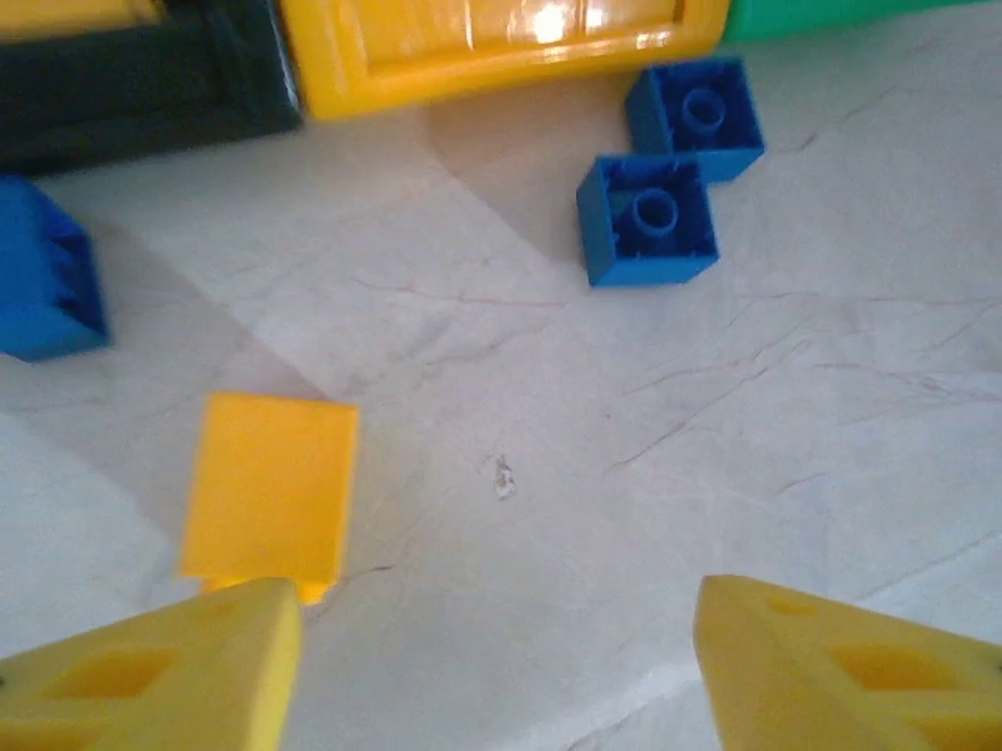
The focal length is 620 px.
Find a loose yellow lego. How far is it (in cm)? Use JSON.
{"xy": [268, 488], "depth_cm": 13.5}
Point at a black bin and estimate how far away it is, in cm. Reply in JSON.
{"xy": [141, 93], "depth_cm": 13.5}
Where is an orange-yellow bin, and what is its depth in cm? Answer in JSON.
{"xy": [501, 49], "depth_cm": 15.6}
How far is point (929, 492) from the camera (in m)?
0.19
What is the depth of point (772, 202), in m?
0.20
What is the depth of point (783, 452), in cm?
18.5
